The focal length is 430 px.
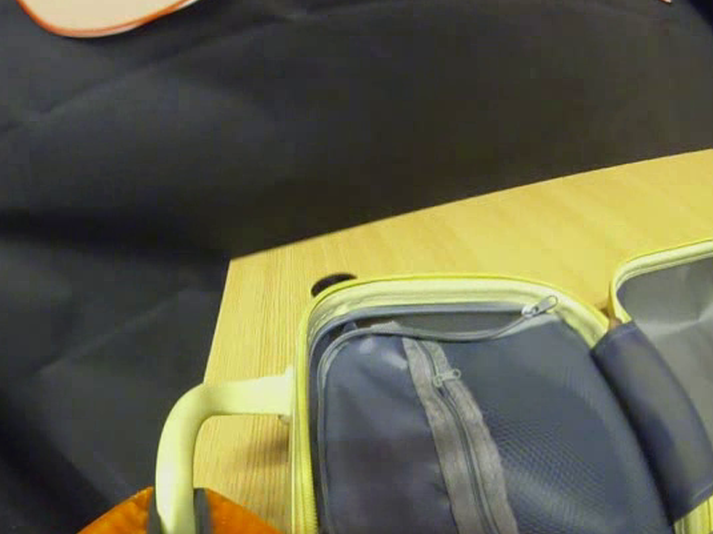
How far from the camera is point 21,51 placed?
33.6cm

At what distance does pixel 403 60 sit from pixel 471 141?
6.14 inches

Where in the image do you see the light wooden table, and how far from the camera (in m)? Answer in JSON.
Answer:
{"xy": [525, 221], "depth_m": 0.560}

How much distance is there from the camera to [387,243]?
22.77 inches

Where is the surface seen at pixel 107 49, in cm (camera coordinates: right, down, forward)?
(-25.1, -30.2, 37.7)

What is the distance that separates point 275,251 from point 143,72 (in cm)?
33.1

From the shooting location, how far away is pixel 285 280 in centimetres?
55.7

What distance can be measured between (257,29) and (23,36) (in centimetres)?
28.3

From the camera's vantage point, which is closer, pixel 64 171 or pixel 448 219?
pixel 64 171

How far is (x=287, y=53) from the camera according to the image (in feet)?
1.456

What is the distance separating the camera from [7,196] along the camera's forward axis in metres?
0.428

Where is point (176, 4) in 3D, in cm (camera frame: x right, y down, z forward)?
(-15.7, -34.6, 37.1)

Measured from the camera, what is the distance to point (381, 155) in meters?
0.555

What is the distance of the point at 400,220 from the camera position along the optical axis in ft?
2.035

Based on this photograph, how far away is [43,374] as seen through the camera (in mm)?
510

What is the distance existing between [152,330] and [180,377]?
0.309ft

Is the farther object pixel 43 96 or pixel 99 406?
pixel 99 406
